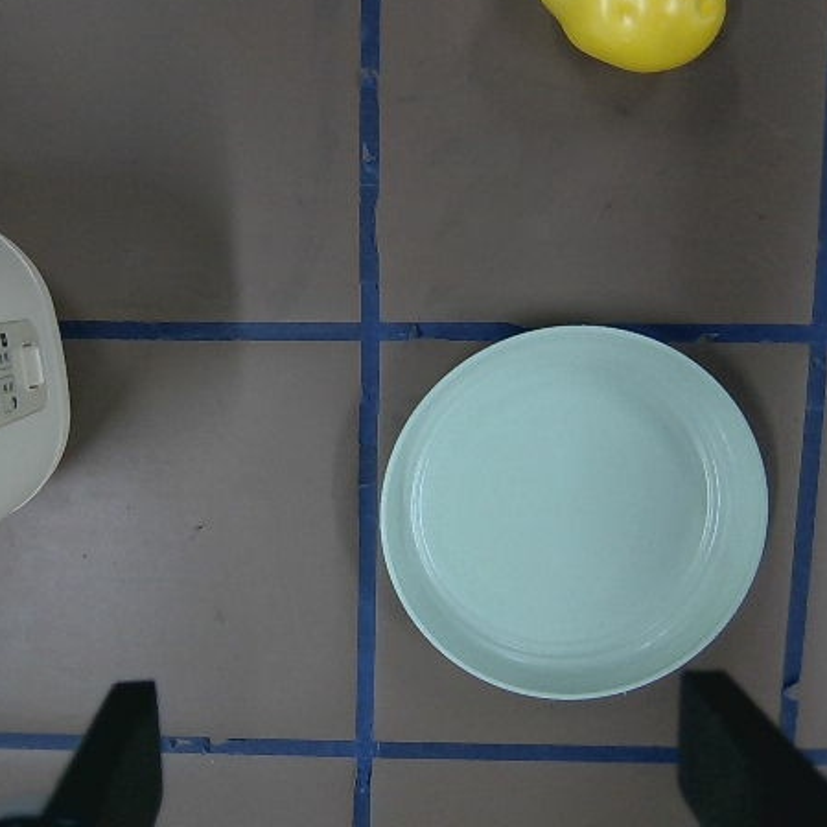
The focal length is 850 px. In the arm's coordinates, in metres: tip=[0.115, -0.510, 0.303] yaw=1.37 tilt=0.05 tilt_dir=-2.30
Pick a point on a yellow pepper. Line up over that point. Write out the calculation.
Yellow pepper: pixel (638, 6)
Spot straight below the gripper: (396, 456)
Gap right in the picture ≈ 0.115 m
Gap up in the picture ≈ 0.215 m
Picture right, in the arm's axes = (cos(yaw), sin(yaw)) = (cos(1.37), sin(1.37)) = (0.199, 0.980)
Picture up, in the arm's axes = (-sin(yaw), cos(yaw)) = (-0.980, 0.199)
Move = gap right × picture right + gap up × picture up = 0.115 × (0.199, 0.980) + 0.215 × (-0.980, 0.199) = (-0.188, 0.155) m
New position = tip + move = (0.115, -0.510) + (-0.188, 0.155) = (-0.073, -0.355) m
Length of the move = √((-0.188)² + 0.155²) = 0.244 m
Lined up to begin with (within 0.02 m)? 0.244 ≥ 0.02, so no
